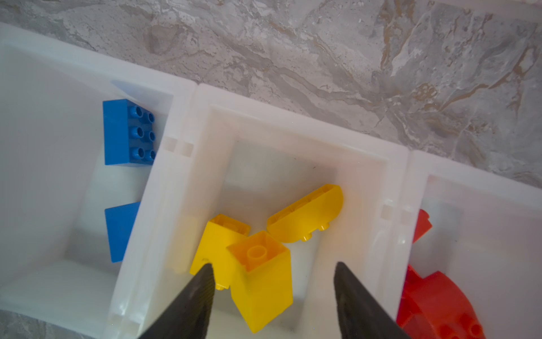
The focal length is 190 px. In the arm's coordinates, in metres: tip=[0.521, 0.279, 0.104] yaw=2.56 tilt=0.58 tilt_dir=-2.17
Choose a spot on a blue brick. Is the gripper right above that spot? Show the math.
Blue brick: pixel (128, 134)
Where the gripper would land: (271, 256)
Offset right in the image ≈ -0.112 m
Offset up in the image ≈ 0.078 m
Image right, in the arm's axes = (cos(yaw), sin(yaw)) = (cos(2.56), sin(2.56)) = (-0.836, 0.549)
Image up, in the arm's axes = (-sin(yaw), cos(yaw)) = (-0.549, -0.836)
Move = offset right × image right + offset up × image up = -0.112 × (-0.836, 0.549) + 0.078 × (-0.549, -0.836) = (0.051, -0.127) m
Goal = tip + move = (0.521, 0.279) + (0.051, -0.127) = (0.572, 0.152) m
Length of the move = √(0.051² + (-0.127)²) = 0.137 m
Lined up (within 0.02 m)? 0.137 ≥ 0.02, so no
